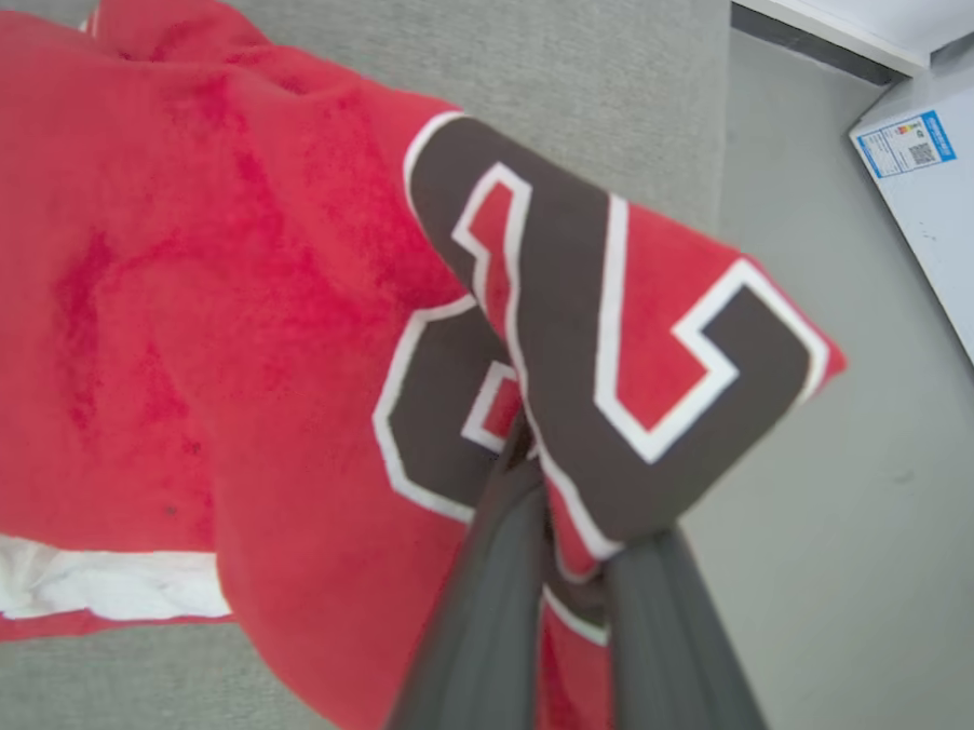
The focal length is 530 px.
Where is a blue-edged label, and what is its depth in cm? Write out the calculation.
Position in the image: (906, 143)
Opposite edges: (896, 122), (911, 172)
Size in the image = √((911 − 896)² + (172 − 122)²) = 52 px
Real size ≈ 7.3 cm
Distance = focal length × real size ÷ size in the image = 530 × 7.3 ÷ 52 = 74.4 cm
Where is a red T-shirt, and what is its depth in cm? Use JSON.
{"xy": [148, 279], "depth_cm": 13.2}
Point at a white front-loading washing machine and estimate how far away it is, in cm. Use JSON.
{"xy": [968, 301], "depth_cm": 79.8}
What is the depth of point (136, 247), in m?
0.130
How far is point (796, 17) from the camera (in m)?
0.668
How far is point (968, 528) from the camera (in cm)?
86.7
